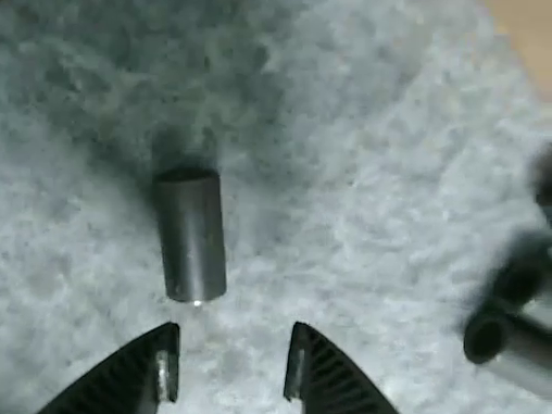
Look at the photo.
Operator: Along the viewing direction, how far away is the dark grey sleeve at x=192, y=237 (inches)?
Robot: 5.3 in
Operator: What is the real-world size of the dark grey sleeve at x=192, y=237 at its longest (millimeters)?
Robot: 39 mm
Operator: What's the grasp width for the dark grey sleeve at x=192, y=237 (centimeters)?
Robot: 1.8 cm
